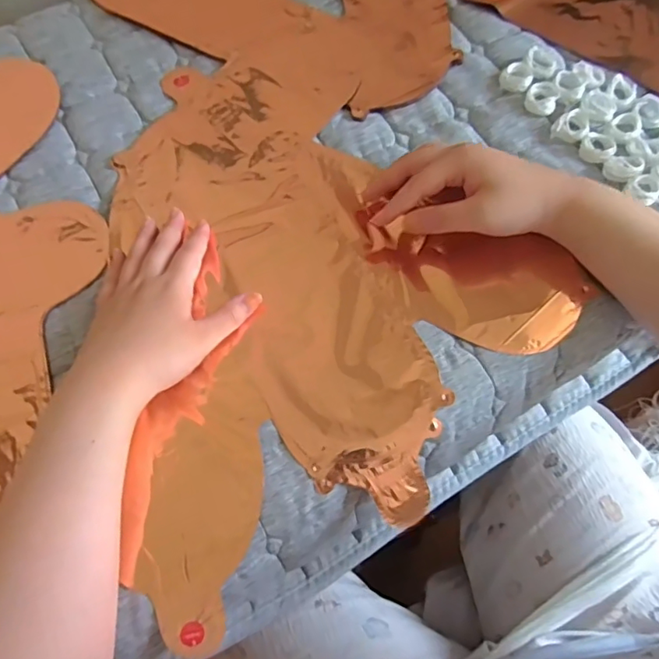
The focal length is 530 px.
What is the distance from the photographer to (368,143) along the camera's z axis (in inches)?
19.10

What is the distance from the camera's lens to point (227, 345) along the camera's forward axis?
0.419 m

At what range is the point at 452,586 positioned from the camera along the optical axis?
0.639 metres

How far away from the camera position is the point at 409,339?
0.408m

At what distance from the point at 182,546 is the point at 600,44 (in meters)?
0.623

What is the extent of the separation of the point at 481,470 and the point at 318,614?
0.736 feet

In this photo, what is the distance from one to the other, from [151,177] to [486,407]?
345 millimetres

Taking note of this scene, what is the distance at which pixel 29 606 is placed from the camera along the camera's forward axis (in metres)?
0.294

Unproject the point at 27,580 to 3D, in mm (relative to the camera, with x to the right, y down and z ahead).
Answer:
(-167, 139, 298)

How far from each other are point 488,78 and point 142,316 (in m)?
0.389

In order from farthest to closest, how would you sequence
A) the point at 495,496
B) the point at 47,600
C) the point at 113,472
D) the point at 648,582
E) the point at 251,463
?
the point at 495,496, the point at 648,582, the point at 251,463, the point at 113,472, the point at 47,600

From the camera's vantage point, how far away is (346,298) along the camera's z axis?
421mm

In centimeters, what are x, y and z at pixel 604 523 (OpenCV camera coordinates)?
(27.8, 19.7, 53.2)

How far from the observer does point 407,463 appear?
0.381 meters

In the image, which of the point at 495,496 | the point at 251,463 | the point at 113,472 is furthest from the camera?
the point at 495,496

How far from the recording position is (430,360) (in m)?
0.401

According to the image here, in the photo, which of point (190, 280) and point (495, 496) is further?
point (495, 496)

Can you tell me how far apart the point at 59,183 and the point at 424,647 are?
56.4cm

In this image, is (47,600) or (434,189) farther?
(434,189)

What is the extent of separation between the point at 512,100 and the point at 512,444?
1.152 feet

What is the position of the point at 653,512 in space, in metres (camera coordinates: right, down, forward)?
(0.343, 0.193, 0.555)

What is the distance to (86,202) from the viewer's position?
0.469m

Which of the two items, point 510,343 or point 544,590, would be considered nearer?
point 510,343
